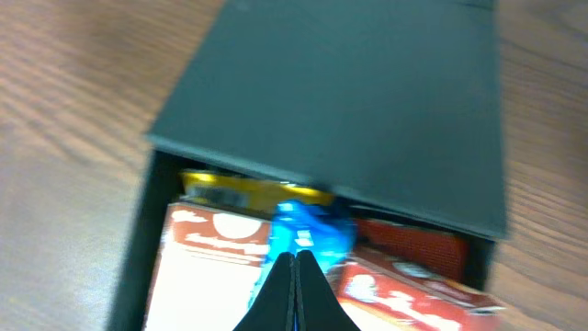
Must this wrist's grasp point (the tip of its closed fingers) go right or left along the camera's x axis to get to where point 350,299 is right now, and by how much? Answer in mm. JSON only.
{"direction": "right", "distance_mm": 29}

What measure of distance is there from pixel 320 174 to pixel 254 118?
0.050 m

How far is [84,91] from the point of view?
253 mm

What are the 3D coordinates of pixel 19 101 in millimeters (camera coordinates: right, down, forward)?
(-237, -55, 257)

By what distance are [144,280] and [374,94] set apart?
0.621 feet

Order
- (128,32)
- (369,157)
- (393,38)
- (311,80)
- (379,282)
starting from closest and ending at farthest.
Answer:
1. (379,282)
2. (369,157)
3. (311,80)
4. (393,38)
5. (128,32)

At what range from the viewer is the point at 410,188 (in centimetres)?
15.8

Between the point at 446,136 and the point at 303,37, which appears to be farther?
the point at 303,37

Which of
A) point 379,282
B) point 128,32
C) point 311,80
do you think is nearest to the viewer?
point 379,282

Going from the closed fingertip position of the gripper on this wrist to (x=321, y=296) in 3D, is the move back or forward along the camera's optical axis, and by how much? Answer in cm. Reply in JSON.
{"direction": "back", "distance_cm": 3.1}

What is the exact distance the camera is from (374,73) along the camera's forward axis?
0.634ft

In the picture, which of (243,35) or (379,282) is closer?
(379,282)

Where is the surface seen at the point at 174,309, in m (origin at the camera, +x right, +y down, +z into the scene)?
(-0.071, 0.087, 0.178)

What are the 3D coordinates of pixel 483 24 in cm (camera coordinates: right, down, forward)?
(14.5, -10.5, 22.2)

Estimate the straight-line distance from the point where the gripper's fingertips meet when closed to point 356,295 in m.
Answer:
0.067

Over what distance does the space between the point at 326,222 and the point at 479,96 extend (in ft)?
0.434

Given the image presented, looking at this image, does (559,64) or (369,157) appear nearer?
(369,157)

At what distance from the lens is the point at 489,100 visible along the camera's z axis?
190mm

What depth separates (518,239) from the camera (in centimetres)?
22.5

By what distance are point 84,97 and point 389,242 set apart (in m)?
0.268

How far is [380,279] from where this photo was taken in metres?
0.144

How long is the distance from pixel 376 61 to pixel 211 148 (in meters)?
0.122

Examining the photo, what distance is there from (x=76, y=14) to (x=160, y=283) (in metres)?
0.240

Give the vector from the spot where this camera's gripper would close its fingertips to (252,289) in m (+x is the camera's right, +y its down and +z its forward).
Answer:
(-0.024, 0.041, 0.086)

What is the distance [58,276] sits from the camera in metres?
0.253

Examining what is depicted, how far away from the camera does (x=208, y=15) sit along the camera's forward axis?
24.5 centimetres

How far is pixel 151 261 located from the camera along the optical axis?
0.637 ft
